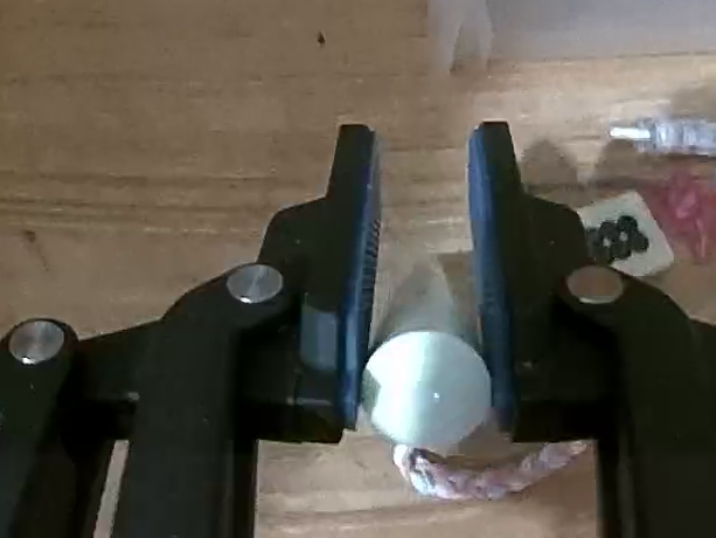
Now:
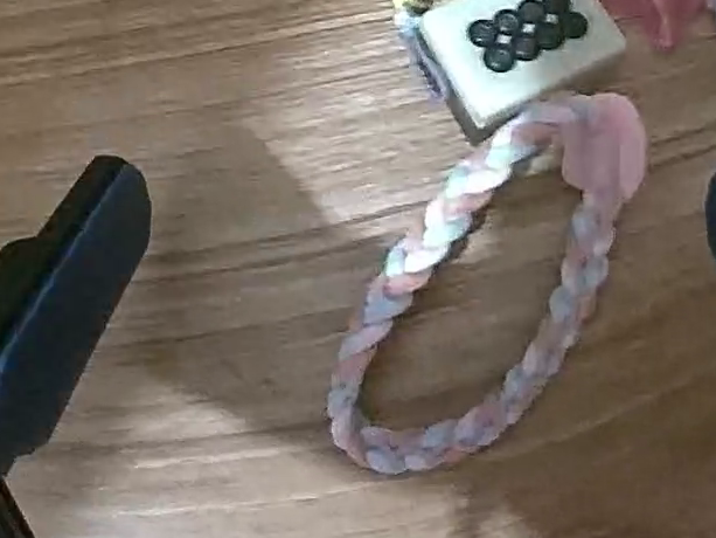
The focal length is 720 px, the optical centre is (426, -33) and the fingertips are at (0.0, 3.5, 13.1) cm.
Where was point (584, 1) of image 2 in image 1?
[647, 224]
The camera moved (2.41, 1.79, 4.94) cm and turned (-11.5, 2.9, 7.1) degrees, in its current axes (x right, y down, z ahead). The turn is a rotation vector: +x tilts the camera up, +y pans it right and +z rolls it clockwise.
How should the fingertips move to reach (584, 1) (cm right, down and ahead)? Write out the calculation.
In image 1: (647, 224)
Lens distortion: too large to triangulate
Estimated depth ≈ 14.1 cm
Right of the camera = (x - centre x) × depth / focal length = (584 - 426) × 14.1 / 720 = 3.1 cm
Down from the camera = (y - centre y) × depth / focal length = (1 - (-33)) × 14.1 / 720 = 0.7 cm
From the fingertips = (right, down, depth) - fingertips = (3.1, 0.7, 14.1) - (0.0, 3.5, 13.1) = (3.1, -2.8, 1.0) cm
Between the fingers? no
